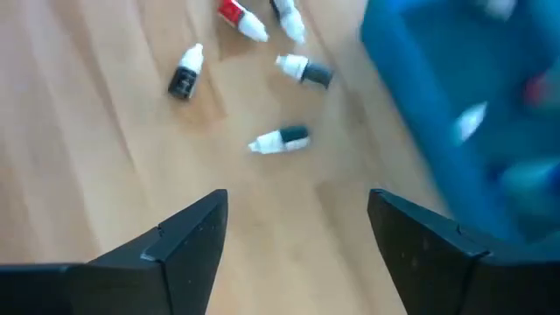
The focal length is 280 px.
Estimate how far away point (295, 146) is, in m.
0.23
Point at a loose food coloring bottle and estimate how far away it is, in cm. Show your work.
Pixel: (280, 138)
Opposite edges: (248, 147), (308, 135)
Apparent size = sqrt((308 - 248)**2 + (147 - 135)**2) = 61 px
Actual size ~ 5.0 cm
Distance from the camera = focal length * actual size / apparent size = 280 * 5.0 / 61 = 23.0 cm
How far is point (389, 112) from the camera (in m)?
0.25
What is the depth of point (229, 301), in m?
0.22
